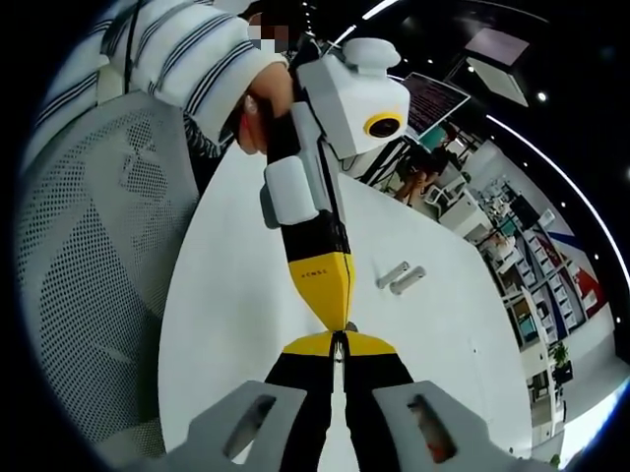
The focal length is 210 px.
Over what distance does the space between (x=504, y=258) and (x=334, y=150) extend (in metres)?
4.449

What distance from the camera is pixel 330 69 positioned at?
9.2 cm

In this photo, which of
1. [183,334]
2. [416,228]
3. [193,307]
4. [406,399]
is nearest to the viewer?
[406,399]

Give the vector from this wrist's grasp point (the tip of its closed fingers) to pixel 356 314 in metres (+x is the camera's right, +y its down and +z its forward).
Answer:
(0.036, 0.041, 0.148)

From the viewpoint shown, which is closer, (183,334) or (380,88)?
(380,88)

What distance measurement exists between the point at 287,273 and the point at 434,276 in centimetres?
37.2

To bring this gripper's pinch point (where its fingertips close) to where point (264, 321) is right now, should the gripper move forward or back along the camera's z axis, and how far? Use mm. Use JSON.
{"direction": "forward", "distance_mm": 79}

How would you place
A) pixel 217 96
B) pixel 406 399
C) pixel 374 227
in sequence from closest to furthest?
pixel 406 399 < pixel 217 96 < pixel 374 227

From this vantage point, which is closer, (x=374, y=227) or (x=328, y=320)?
(x=328, y=320)

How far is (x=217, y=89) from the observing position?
9.2 centimetres

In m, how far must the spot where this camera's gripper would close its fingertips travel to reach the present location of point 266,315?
0.112

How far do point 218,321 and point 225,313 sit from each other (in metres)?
0.013

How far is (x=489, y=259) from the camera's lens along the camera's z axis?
10.407ft

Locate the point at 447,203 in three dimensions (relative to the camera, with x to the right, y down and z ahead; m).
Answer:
(2.065, -0.641, 3.150)

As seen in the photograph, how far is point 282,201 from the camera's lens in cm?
9.6

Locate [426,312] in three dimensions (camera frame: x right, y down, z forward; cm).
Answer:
(19.3, 14.1, 35.7)

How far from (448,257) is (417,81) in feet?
2.177

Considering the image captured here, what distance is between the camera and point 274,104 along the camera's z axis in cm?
10.4

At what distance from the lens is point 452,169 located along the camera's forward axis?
2.319 m

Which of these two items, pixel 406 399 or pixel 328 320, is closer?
pixel 406 399

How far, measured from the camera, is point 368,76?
96 mm

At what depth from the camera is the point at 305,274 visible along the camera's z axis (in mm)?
103

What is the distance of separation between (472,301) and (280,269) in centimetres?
57.7

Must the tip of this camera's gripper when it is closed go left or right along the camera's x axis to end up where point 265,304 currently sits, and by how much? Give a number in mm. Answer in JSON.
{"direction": "left", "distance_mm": 74}

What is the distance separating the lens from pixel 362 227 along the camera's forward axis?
1.370 ft

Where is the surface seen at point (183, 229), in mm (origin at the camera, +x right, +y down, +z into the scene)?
(-191, -14, 227)

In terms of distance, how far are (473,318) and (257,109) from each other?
2.138 ft
